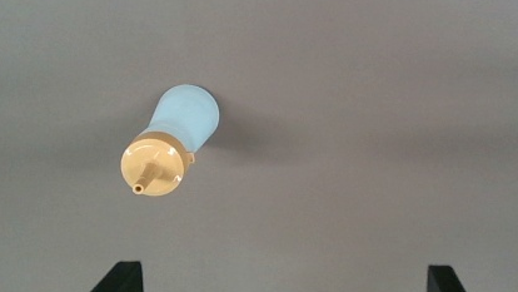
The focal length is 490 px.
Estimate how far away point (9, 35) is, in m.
0.531
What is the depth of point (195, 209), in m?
0.595
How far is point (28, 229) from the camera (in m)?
0.595
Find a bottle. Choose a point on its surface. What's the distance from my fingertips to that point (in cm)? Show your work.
Where the fingertips would meet: at (289, 275), depth: about 16.4 cm
Bottle: at (160, 156), depth: about 40.6 cm
Forward = object depth - fingertip depth = 40.6 - 16.4 = 24.2 cm
Right of the fingertips: about -12.4 cm
Down from the fingertips: about -1.2 cm
Total distance = sqrt(forward^2 + right^2 + down^2) = sqrt(24.2^2 + (-12.4)^2 + (-1.2)^2) = 27.2 cm
